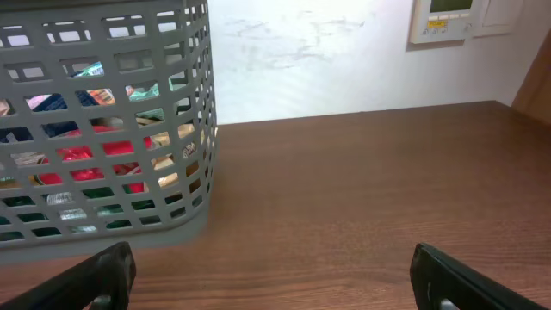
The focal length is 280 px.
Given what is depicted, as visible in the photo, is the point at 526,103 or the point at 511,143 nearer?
the point at 511,143

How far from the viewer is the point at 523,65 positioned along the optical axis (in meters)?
0.618

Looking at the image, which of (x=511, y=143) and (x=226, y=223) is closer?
(x=226, y=223)

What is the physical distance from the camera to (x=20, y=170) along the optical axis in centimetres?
23.1

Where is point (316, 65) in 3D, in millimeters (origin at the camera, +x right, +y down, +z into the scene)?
(91, -185, 586)

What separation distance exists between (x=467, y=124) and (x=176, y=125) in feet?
1.836

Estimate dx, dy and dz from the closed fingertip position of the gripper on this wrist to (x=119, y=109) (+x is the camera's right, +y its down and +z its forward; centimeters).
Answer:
(-12.1, -7.0, 12.5)

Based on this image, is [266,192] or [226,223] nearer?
[226,223]

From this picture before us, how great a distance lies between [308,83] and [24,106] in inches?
19.37

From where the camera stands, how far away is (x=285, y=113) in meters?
0.634

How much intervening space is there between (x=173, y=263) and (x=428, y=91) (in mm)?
627

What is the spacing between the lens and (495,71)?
2.038ft

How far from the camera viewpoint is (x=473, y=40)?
583 mm

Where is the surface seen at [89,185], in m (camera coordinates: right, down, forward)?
(-0.167, 0.029, 0.253)

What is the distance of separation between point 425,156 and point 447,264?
0.432 metres

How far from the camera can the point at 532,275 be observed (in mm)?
263

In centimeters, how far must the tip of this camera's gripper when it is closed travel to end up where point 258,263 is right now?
21.9

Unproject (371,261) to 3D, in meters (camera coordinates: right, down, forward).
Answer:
(0.103, 0.112, 0.290)

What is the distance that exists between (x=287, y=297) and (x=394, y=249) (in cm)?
12.8

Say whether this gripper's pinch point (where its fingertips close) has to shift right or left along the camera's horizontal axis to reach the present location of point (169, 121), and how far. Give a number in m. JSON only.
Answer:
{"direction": "left", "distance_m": 0.089}

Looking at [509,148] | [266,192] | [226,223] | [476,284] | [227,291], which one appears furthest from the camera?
[509,148]

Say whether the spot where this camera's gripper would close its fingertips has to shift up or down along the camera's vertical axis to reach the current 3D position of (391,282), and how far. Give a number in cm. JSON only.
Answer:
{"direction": "down", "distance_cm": 8.8}

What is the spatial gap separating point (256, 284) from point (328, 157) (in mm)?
260

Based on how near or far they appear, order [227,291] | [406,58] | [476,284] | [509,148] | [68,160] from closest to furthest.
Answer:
[476,284] → [68,160] → [227,291] → [509,148] → [406,58]

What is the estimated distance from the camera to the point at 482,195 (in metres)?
0.366

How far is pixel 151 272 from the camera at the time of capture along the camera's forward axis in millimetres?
296

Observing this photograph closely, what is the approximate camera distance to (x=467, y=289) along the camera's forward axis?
0.223ft
